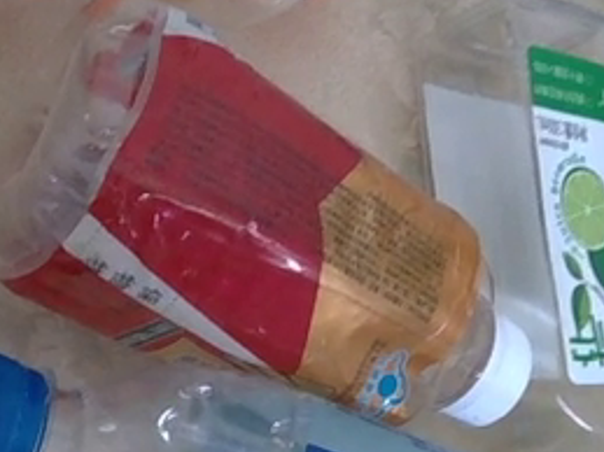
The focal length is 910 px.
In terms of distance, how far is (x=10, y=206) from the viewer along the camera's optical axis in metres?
0.161

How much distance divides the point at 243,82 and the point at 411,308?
0.058 metres

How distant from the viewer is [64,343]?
0.200 m

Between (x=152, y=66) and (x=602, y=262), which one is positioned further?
(x=602, y=262)

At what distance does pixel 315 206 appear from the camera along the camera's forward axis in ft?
0.574

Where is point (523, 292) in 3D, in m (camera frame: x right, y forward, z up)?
(0.056, 0.238, -0.017)

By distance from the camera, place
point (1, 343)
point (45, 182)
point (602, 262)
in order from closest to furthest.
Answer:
point (45, 182) → point (1, 343) → point (602, 262)

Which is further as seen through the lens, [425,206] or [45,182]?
[425,206]

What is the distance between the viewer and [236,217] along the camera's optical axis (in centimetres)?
16.4

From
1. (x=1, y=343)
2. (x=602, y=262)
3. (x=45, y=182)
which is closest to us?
(x=45, y=182)

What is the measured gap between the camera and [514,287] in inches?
9.41

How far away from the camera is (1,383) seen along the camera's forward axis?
154mm

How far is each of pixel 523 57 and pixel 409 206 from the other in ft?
0.273

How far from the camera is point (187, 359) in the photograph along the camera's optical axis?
0.592ft

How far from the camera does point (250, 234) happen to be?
0.543 feet

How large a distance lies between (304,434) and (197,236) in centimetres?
4.3

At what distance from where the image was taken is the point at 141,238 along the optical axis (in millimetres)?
157

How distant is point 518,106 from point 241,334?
0.118 metres

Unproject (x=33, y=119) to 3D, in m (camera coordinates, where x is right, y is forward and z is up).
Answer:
(-0.063, 0.208, 0.025)

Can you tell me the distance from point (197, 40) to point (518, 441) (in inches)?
5.54

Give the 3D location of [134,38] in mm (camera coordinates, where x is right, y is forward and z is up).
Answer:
(-31, 165, 34)

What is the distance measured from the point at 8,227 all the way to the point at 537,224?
0.141 meters
